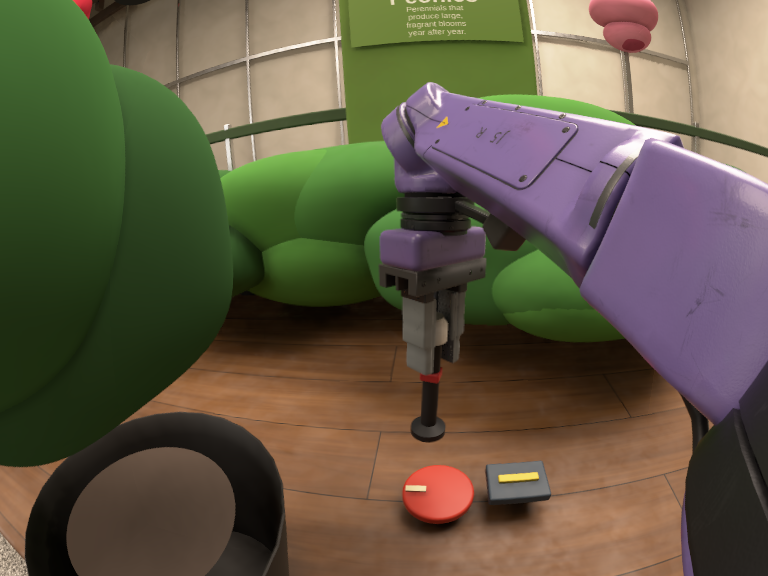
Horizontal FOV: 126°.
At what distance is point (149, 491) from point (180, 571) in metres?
0.097

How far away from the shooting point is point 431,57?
1.005 m

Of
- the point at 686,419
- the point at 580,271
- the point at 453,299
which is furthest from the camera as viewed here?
the point at 686,419

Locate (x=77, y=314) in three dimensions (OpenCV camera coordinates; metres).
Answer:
(-0.103, 0.009, 0.085)

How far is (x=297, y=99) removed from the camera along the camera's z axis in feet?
10.522

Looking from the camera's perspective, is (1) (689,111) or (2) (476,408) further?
(1) (689,111)

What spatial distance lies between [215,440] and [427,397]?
0.237m

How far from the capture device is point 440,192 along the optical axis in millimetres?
273

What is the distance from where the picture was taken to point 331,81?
3104 millimetres

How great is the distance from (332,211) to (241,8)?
403.8 cm

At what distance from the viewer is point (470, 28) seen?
0.937 m

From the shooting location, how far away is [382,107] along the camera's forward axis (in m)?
1.091

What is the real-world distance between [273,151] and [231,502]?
3756mm

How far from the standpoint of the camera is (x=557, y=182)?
12.0 cm

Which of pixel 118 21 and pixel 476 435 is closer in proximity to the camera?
pixel 476 435

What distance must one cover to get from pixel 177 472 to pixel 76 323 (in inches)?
10.00

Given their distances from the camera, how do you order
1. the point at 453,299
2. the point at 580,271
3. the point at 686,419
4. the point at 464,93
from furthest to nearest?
the point at 464,93 → the point at 686,419 → the point at 453,299 → the point at 580,271

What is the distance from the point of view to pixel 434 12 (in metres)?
0.930

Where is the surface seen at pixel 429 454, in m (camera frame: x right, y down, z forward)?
(0.069, 0.251, 0.484)

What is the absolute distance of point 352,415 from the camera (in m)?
0.582

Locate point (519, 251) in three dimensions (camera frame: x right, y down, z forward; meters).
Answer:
(0.197, -0.053, 0.480)

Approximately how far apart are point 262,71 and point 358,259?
3561 millimetres

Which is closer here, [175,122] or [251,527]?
[175,122]
